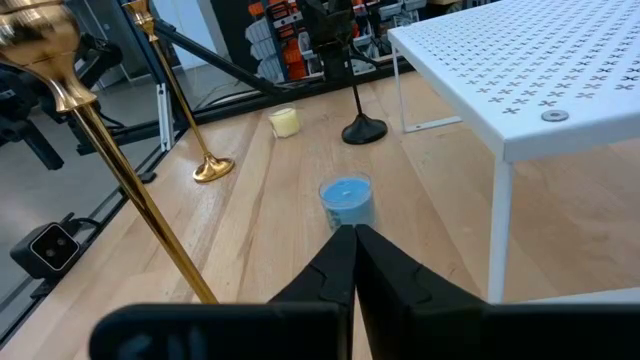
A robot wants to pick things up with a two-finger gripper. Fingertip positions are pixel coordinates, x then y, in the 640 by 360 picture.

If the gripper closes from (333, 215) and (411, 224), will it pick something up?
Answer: No

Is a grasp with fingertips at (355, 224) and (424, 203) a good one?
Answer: No

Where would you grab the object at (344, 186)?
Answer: [[316, 223], [388, 205]]

